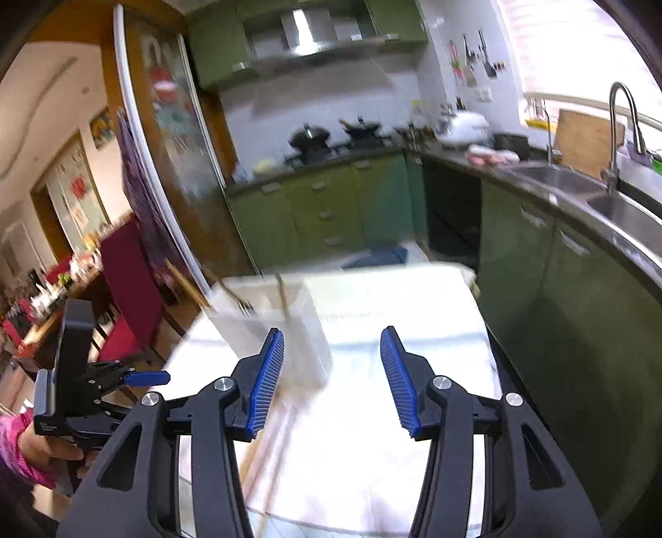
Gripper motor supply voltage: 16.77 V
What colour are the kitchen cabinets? The kitchen cabinets are green.
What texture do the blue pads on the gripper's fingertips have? Fine raised ridges
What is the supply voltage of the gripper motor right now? 16.77 V
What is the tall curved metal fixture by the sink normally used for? It is a faucet, used for running water into the sink.
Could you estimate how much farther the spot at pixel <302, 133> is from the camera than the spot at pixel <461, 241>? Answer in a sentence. The distance from the camera to the spot at pixel <302, 133> minus the distance to the spot at pixel <461, 241> comes out to 0.5 m.
